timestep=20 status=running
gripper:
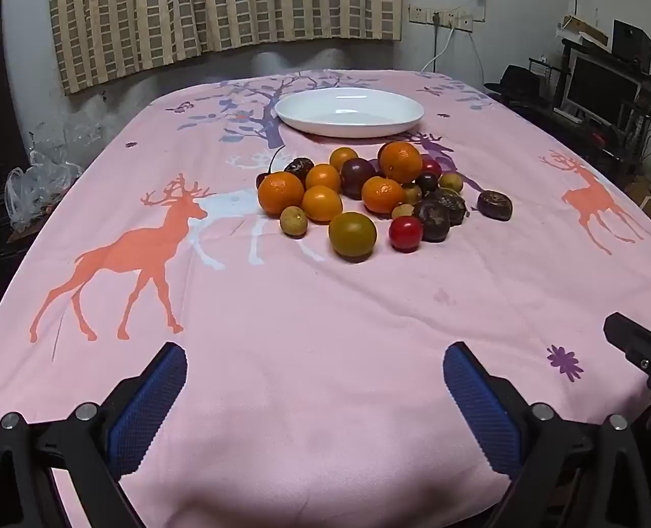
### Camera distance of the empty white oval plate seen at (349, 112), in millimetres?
535

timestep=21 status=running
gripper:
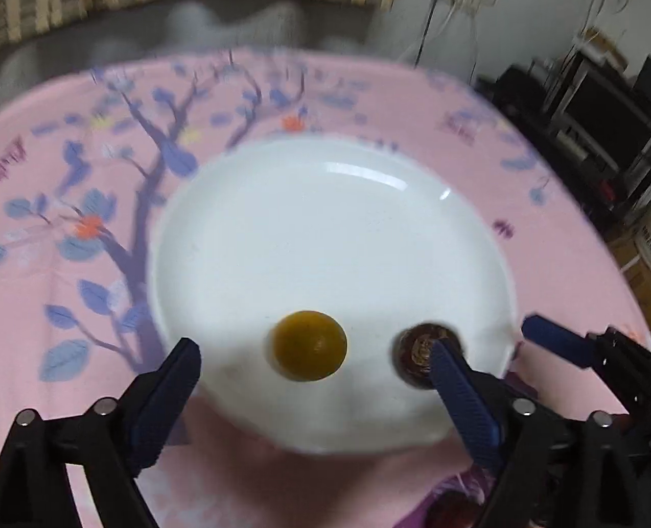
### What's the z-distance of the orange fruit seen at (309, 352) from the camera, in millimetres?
156

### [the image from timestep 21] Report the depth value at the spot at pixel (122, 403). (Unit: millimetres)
68

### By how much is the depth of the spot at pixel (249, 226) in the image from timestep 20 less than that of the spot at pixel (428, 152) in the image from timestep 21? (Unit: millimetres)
58

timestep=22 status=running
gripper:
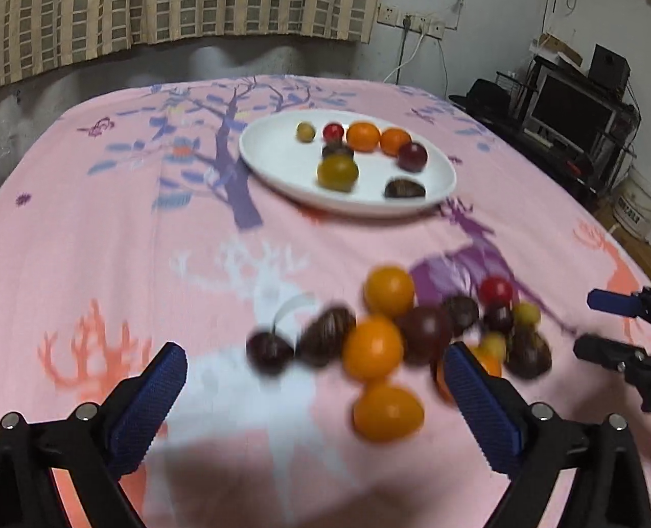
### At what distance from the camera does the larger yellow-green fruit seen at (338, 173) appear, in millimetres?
293

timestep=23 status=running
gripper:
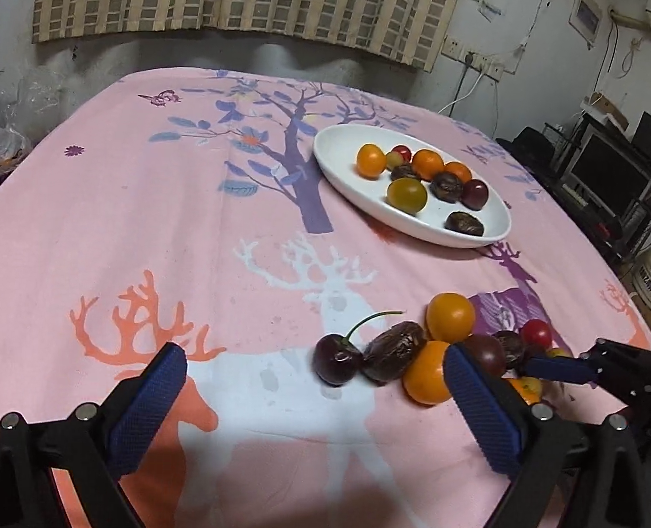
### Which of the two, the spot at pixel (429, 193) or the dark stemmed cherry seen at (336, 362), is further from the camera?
spot at pixel (429, 193)

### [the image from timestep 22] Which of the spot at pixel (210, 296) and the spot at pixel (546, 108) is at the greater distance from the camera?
spot at pixel (546, 108)

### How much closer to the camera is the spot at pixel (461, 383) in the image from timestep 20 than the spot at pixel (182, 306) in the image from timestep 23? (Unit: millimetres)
85

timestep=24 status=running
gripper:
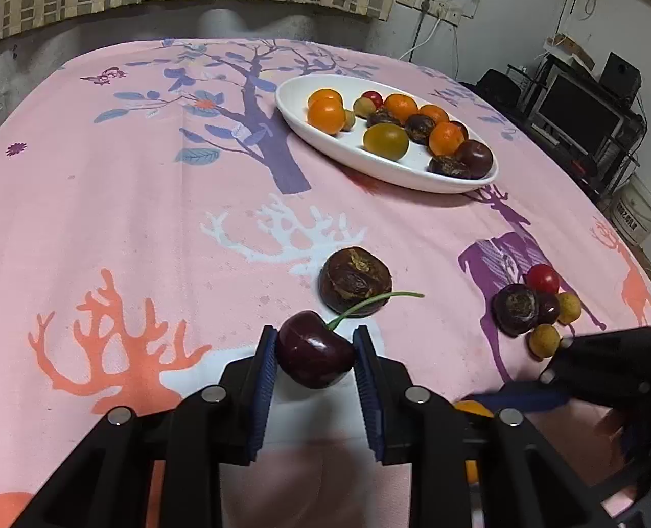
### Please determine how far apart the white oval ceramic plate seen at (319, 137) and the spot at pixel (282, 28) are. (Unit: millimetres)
922

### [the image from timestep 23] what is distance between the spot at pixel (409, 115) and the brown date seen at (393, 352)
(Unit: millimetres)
631

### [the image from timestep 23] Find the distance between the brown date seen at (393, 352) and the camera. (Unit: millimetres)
164

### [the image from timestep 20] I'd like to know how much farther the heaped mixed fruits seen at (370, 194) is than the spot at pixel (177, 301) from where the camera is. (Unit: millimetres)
67

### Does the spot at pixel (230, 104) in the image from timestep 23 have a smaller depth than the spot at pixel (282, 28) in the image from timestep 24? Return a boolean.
true

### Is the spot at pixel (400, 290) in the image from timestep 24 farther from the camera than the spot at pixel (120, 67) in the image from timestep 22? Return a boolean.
false

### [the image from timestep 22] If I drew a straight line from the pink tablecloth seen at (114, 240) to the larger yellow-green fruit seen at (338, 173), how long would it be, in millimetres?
215

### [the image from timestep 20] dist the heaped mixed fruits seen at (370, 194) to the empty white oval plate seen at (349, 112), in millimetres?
320

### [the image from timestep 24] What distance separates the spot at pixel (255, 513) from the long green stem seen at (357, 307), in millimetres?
112

